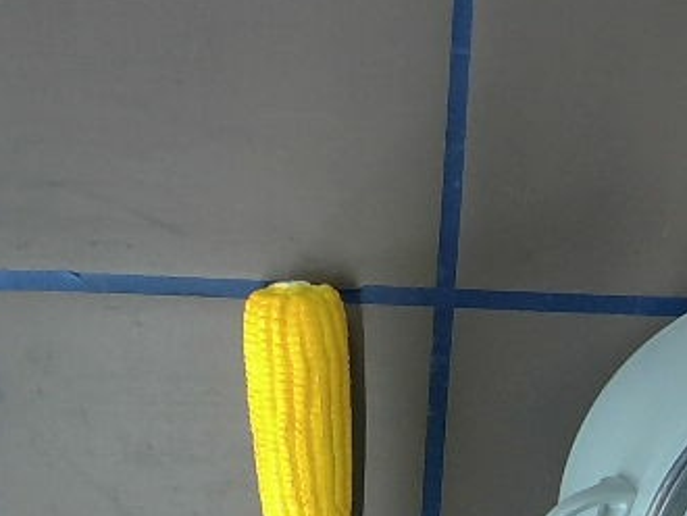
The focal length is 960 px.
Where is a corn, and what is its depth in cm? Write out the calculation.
Location: (296, 354)
Edge pixels: (254, 462), (349, 455)
Apparent span = sqrt((349 - 254)^2 + (462 - 455)^2) = 95 px
True span: about 4.7 cm
Depth = focal length * true span / apparent span = 960 * 4.7 / 95 = 47.5 cm
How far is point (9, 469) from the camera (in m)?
0.51
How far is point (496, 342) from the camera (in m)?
0.50
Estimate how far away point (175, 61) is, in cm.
47.5
